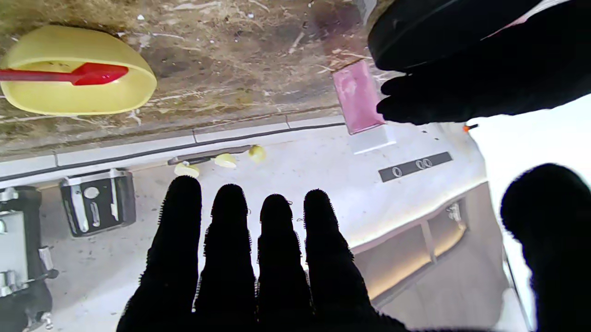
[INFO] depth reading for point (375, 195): 69.8 cm
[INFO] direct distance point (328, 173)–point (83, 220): 51.4 cm
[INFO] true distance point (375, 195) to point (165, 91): 58.1 cm
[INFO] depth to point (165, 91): 30.5 cm
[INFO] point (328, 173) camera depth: 65.8 cm
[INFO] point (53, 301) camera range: 37.4 cm
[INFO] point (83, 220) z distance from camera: 42.4 cm
